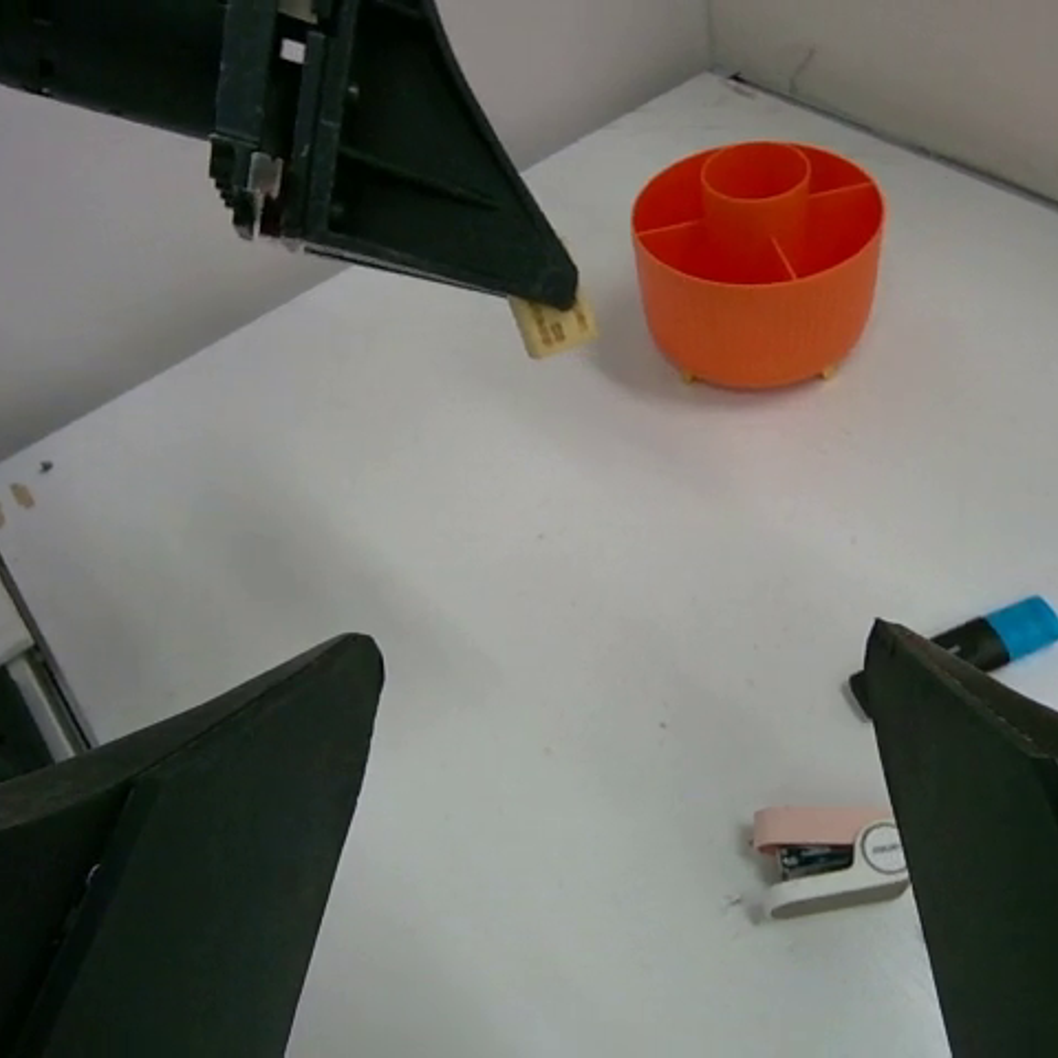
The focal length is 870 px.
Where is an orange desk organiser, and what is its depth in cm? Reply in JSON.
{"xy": [759, 236], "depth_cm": 48.2}
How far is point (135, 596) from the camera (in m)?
0.502
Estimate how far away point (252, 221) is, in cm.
21.7
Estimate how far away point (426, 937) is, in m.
0.372
